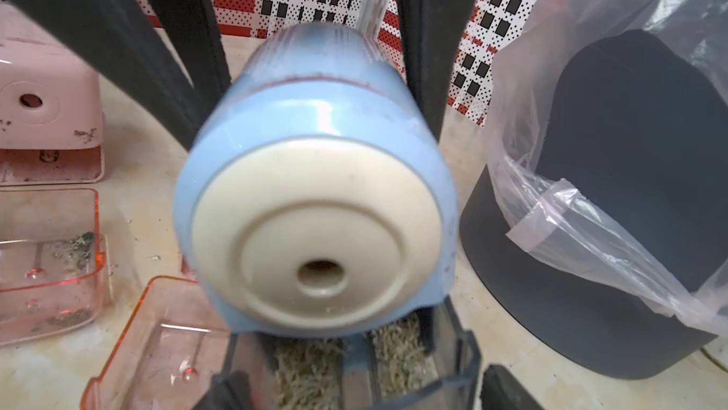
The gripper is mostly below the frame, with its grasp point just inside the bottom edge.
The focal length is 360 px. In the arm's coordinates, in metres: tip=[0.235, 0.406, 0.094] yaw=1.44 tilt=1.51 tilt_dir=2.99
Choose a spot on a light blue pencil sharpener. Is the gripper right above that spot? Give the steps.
Light blue pencil sharpener: pixel (314, 189)
Going straight down, the gripper lands at: (362, 398)
Offset right in the picture ≈ -0.026 m
Offset up in the picture ≈ -0.006 m (measured parallel to the ground, though from here the point appears above the landing spot)
Picture right, in the arm's axes = (cos(yaw), sin(yaw)) = (cos(1.44), sin(1.44)) = (0.130, 0.991)
Picture up, in the arm's axes = (-sin(yaw), cos(yaw)) = (-0.991, 0.130)
Move = offset right × picture right + offset up × picture up = -0.026 × (0.130, 0.991) + (-0.006) × (-0.991, 0.130) = (0.003, -0.027) m
New position = tip + move = (0.235, 0.406) + (0.003, -0.027) = (0.238, 0.379) m
Length of the move = √(0.003² + (-0.027)²) = 0.027 m
Lined up (within 0.02 m)? 0.027 ≥ 0.02, so no
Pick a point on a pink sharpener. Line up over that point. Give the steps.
Pink sharpener: pixel (25, 98)
Going straight down, the gripper lands at: (362, 398)
Offset right in the picture ≈ -0.173 m
Offset up in the picture ≈ 0.120 m
Picture right, in the arm's axes = (cos(yaw), sin(yaw)) = (cos(1.44), sin(1.44)) = (0.130, 0.991)
Picture up, in the arm's axes = (-sin(yaw), cos(yaw)) = (-0.991, 0.130)
Move = offset right × picture right + offset up × picture up = -0.173 × (0.130, 0.991) + 0.120 × (-0.991, 0.130) = (-0.141, -0.156) m
New position = tip + move = (0.235, 0.406) + (-0.141, -0.156) = (0.094, 0.250) m
Length of the move = √((-0.141)² + (-0.156)²) = 0.210 m
Lined up before the move (within 0.02 m)? 0.210 ≥ 0.02, so no
